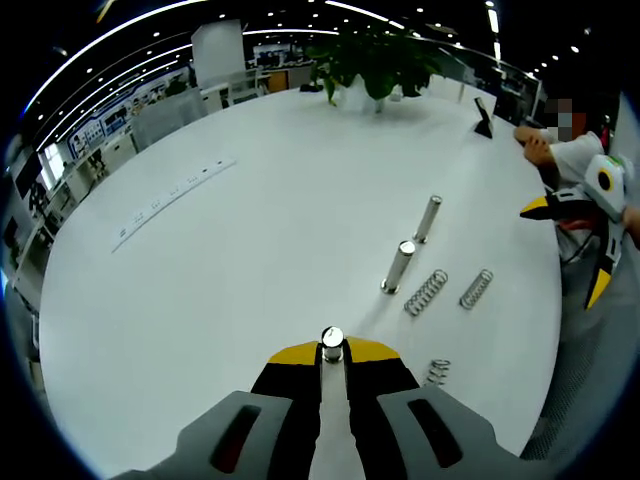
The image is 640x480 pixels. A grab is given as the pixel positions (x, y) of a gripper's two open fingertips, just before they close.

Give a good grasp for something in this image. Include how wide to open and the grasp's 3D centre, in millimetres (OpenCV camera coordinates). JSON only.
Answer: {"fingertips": [[467, 274], [492, 294]], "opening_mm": 39, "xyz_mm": [160, 43, 182]}

